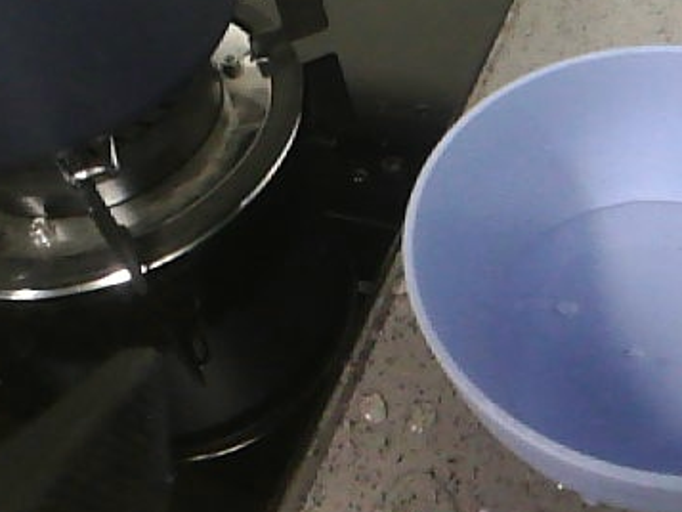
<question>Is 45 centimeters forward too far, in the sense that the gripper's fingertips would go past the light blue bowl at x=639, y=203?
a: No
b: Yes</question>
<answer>b: Yes</answer>
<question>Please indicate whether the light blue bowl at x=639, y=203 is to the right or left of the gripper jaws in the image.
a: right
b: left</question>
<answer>a: right</answer>
